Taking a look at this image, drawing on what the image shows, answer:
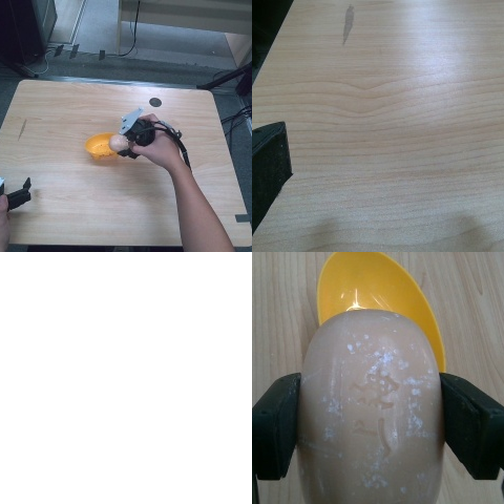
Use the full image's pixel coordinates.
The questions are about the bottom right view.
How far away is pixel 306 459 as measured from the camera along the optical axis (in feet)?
0.228

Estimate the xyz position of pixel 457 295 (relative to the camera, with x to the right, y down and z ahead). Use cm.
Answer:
(7.8, -8.3, 23.9)

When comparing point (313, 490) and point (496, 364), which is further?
point (496, 364)

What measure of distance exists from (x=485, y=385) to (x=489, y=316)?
0.240 ft

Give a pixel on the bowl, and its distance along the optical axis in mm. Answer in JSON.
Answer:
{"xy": [375, 284], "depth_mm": 168}

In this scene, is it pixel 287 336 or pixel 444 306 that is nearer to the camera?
pixel 287 336

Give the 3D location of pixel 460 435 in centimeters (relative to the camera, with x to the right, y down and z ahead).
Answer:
(2.6, 1.8, 7.7)

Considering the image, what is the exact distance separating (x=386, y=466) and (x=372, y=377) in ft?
0.088

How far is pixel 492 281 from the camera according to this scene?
254 mm

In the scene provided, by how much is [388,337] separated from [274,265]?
0.182 metres

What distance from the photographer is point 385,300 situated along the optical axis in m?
0.170

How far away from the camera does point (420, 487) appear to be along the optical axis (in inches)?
2.75

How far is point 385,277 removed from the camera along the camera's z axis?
6.52 inches

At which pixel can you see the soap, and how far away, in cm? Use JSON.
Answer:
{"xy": [373, 410], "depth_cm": 6.9}

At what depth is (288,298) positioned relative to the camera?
195 mm

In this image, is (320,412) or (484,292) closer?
(320,412)

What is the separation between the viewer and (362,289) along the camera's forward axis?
0.549 feet

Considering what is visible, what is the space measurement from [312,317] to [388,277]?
7.5 cm

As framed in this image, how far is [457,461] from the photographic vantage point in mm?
195
